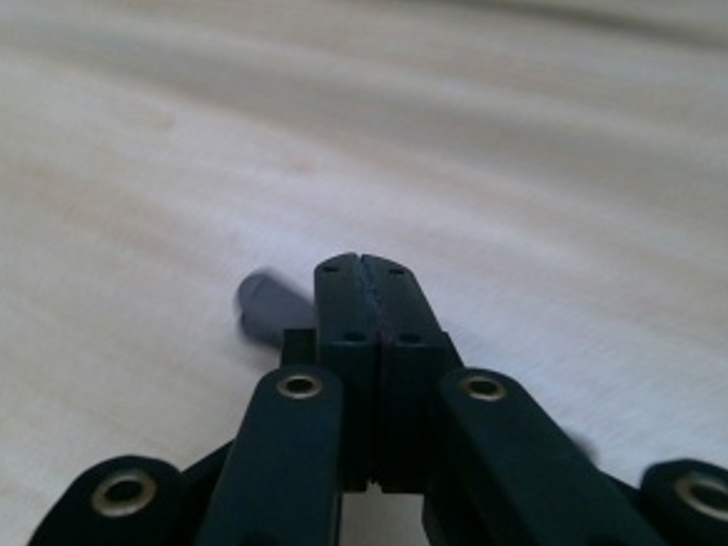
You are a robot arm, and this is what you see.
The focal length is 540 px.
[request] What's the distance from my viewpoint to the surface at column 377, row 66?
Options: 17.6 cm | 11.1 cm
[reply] 17.6 cm
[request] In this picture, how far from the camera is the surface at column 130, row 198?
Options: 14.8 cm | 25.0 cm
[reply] 14.8 cm
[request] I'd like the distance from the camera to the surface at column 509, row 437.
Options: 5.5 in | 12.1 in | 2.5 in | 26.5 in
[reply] 2.5 in
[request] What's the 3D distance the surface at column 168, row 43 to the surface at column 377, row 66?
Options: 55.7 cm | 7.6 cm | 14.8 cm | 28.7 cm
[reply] 7.6 cm
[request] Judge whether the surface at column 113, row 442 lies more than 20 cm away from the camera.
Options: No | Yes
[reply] No
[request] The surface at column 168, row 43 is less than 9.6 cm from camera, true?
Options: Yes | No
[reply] No
